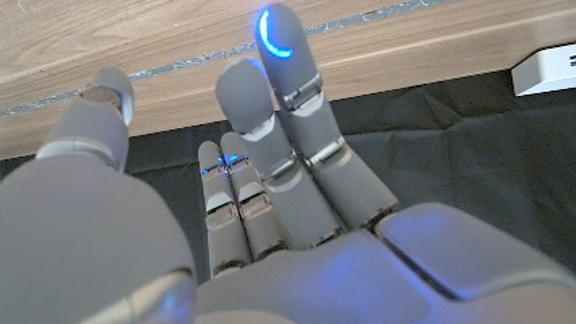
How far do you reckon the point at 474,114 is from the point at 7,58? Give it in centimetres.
About 68.0 centimetres apart.
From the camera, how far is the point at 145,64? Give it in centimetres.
Close to 36.7 centimetres.
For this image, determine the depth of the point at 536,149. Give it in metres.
Maybe 0.549 metres.
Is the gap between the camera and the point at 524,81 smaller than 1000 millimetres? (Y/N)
Y
